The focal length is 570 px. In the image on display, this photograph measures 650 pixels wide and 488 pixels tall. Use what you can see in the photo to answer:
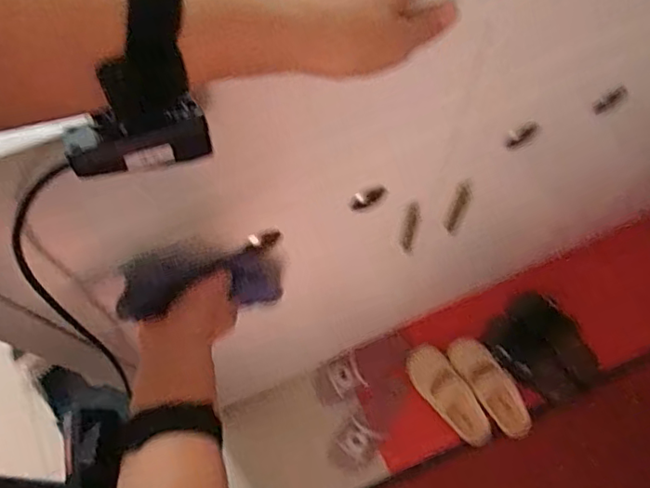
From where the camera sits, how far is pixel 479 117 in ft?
1.612

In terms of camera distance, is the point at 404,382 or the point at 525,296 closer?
the point at 404,382

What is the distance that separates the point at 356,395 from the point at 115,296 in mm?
747

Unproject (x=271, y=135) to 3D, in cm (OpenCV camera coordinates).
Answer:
(-3.6, -7.4, 39.3)

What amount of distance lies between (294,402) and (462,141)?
29.42 inches

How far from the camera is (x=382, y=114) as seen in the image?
16.74 inches

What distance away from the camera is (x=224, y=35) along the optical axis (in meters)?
0.257

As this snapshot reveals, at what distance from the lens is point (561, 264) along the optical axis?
1.267m

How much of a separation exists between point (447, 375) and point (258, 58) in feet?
3.118

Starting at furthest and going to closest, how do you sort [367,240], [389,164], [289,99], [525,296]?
[525,296]
[367,240]
[389,164]
[289,99]

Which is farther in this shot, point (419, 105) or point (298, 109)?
point (419, 105)

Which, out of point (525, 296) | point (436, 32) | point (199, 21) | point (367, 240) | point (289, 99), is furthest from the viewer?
point (525, 296)

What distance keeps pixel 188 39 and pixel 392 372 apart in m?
0.970

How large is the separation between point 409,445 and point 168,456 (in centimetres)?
86.3

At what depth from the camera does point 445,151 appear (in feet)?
1.696

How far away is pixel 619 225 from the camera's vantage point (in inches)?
47.62

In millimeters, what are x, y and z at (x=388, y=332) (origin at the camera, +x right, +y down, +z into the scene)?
(126, 176, 1126)

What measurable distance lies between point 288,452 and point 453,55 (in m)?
0.913

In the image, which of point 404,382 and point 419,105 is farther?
point 404,382

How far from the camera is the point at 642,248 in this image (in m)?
1.203

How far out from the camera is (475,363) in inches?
43.67

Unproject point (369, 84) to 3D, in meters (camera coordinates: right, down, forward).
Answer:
(0.030, -0.107, 0.388)

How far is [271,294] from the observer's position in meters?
0.602
